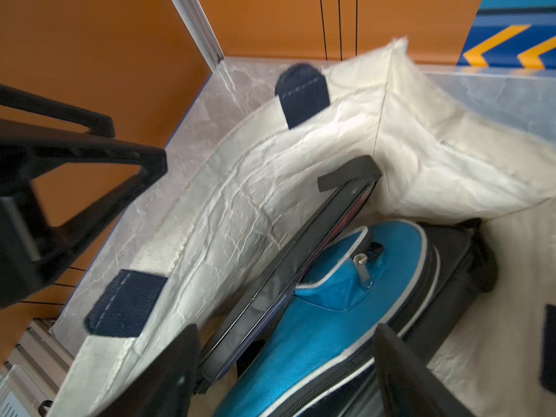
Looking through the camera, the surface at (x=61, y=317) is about 47.5 cm away.
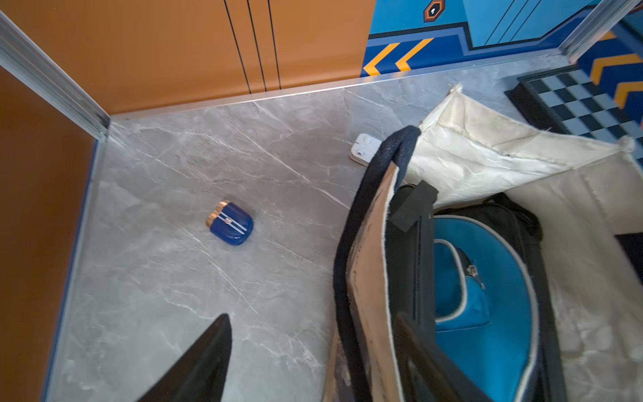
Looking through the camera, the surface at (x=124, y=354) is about 32.1 cm away.
